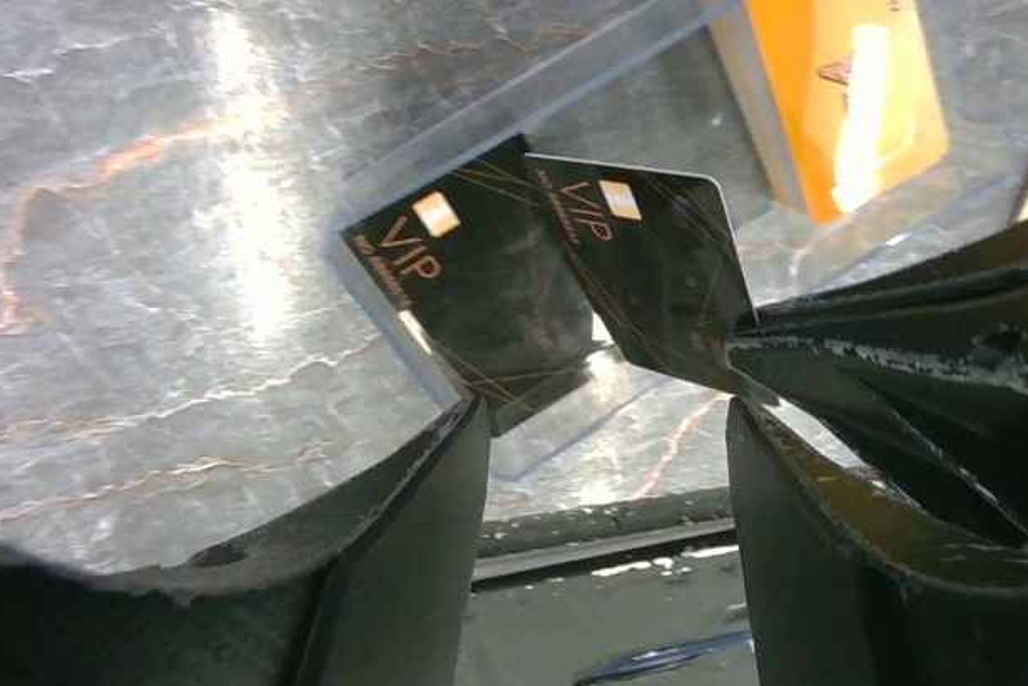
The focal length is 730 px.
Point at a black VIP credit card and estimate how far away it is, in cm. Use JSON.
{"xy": [460, 255], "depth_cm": 21.2}
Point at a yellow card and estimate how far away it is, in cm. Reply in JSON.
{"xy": [838, 35], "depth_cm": 22.7}
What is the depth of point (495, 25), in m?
0.23
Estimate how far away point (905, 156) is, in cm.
25.1
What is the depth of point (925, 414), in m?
0.15
